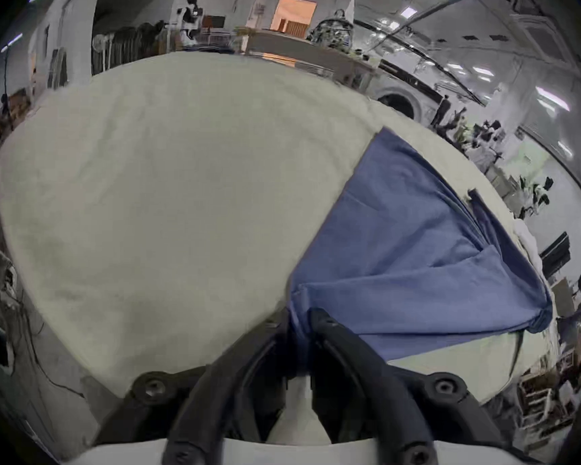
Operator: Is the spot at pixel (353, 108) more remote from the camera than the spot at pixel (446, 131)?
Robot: Nope.
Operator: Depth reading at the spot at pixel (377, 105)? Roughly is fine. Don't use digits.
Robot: Twenty-three inches.
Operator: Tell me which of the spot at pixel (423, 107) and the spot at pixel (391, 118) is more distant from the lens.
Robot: The spot at pixel (423, 107).
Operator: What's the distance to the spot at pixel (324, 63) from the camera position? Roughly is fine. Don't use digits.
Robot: Thirty-two inches.
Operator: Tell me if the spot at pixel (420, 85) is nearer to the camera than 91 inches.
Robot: Yep.
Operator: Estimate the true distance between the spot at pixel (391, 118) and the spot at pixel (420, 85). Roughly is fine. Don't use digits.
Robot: Forty-one inches.
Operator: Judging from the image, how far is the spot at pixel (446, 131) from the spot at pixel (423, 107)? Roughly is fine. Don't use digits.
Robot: Two hundred twenty inches.
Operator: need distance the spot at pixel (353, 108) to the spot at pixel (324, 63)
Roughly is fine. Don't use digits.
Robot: Thirty inches.
